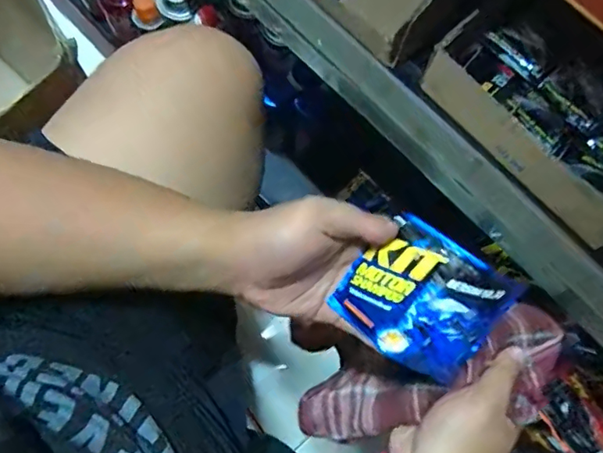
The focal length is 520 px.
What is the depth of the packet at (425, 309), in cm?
35.7
